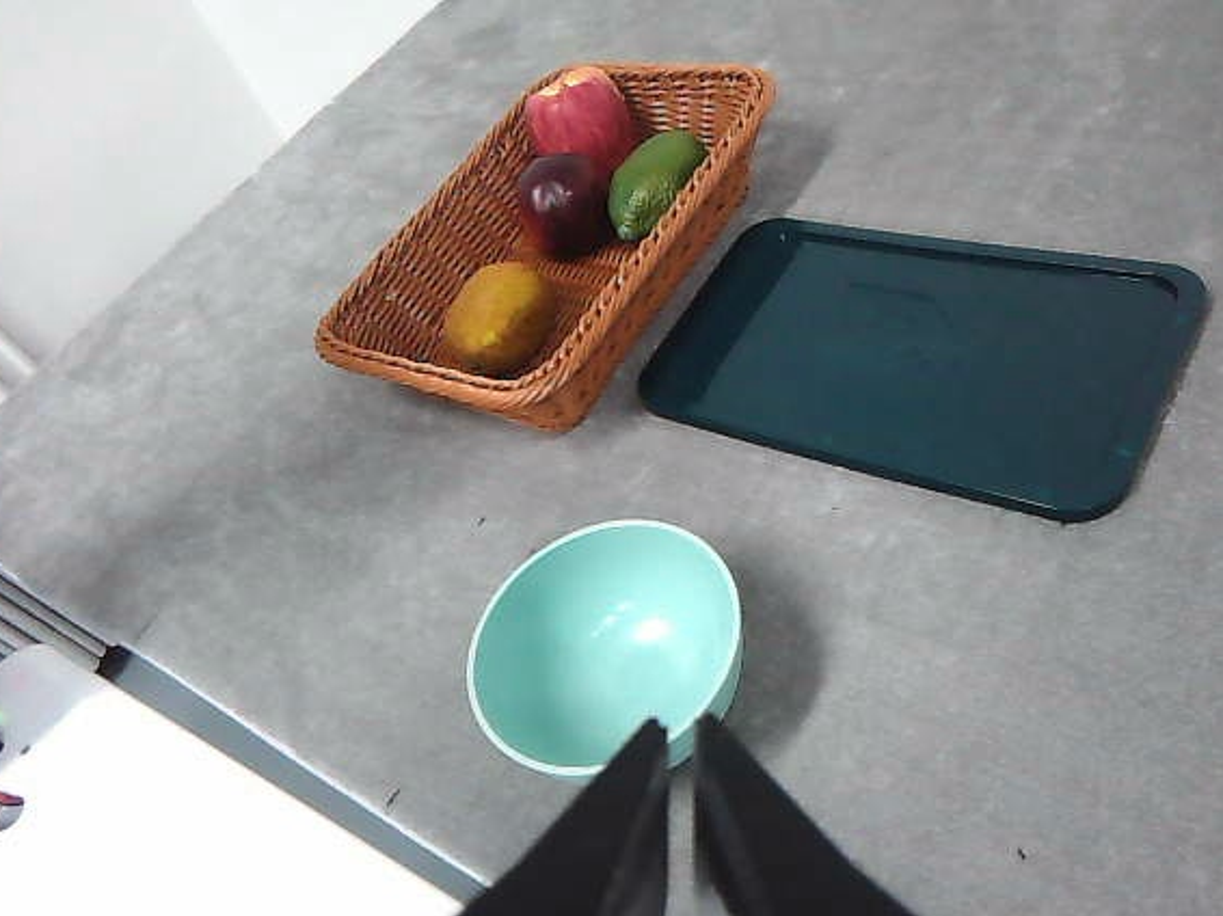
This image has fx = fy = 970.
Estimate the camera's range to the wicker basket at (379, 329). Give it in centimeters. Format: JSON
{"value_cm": 61.1}
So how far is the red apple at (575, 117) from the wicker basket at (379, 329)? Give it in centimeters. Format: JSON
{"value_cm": 18.5}
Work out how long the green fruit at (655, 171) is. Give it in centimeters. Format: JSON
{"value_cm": 7.1}
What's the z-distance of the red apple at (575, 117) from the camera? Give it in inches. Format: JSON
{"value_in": 24.7}
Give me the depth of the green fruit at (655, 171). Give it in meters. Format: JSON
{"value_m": 0.585}
